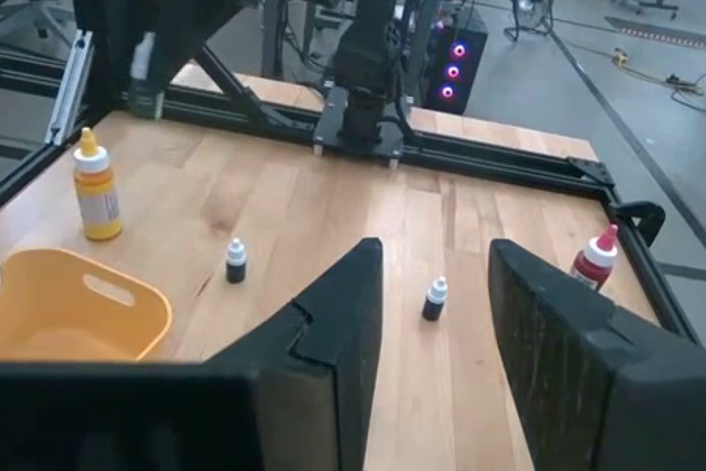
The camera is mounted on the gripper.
**The orange tray at 70,312 is how far from the yellow bottle at 92,172 in cm? Round it.**
13cm

**What's the span of the yellow bottle at 92,172 along its longest direction in cm? Round it.**
11cm

**Does the orange tray at 70,312 or the red cap at 608,239 sit farther from the camera?**
the red cap

